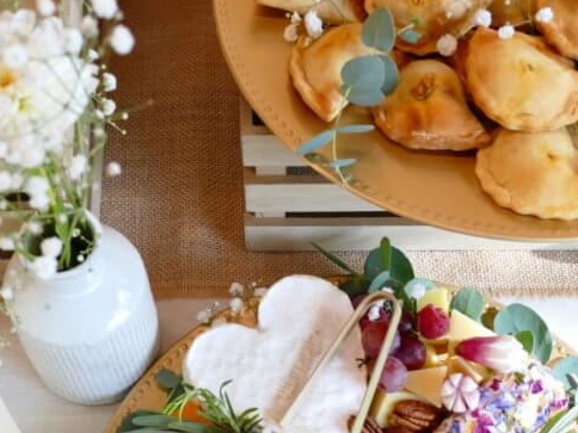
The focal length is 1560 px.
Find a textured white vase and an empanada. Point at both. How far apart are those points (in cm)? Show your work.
Textured white vase: at (90, 321), depth ≈ 89.4 cm
Empanada: at (526, 82), depth ≈ 88.9 cm
Offset in the image plane ≈ 28.4 cm
Depth offset = 89.4 - 88.9 = 0.5 cm
Distance = sqrt(offset in the image plane^2 + depth offset^2) = sqrt(28.4^2 + 0.5^2) = 28.4 cm
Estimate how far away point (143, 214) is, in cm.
108.2
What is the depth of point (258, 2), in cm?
95.9
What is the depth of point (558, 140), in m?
0.90
